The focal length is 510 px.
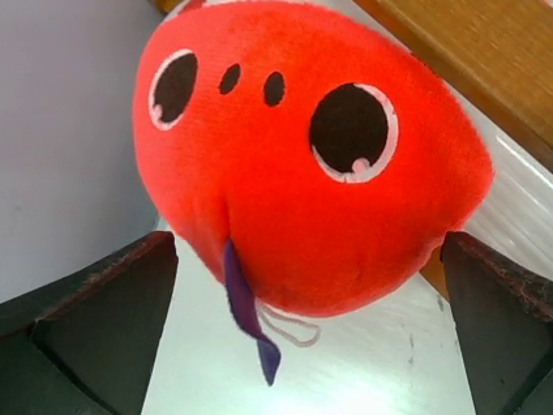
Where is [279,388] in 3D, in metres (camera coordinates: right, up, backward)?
(0.002, -0.088, -0.254)

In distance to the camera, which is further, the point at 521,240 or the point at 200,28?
the point at 521,240

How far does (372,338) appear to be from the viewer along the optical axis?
0.788 ft

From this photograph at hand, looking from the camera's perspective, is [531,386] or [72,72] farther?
[72,72]

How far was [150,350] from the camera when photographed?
13.5cm

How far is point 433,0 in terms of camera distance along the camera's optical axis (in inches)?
3.41

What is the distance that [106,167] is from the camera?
0.911 ft

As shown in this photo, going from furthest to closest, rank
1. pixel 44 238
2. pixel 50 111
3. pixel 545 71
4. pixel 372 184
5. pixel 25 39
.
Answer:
pixel 44 238
pixel 50 111
pixel 25 39
pixel 372 184
pixel 545 71

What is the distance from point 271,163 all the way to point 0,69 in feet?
0.452

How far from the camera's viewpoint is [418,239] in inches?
5.25

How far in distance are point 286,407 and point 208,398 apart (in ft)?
0.138

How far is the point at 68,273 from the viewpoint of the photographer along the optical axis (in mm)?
279

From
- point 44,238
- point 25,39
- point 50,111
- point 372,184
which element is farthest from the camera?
point 44,238

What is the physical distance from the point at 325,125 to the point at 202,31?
4.3 centimetres

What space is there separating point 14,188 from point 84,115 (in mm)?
47

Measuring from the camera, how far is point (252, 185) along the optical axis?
0.432 ft

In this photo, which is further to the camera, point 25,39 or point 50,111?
point 50,111

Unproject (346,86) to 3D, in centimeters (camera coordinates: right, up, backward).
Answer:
(1.8, 3.0, -12.5)

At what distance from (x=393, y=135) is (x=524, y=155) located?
125mm

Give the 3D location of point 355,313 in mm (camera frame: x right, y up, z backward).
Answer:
(38, -51, -244)

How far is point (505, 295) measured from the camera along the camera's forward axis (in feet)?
0.315

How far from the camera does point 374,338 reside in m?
0.240
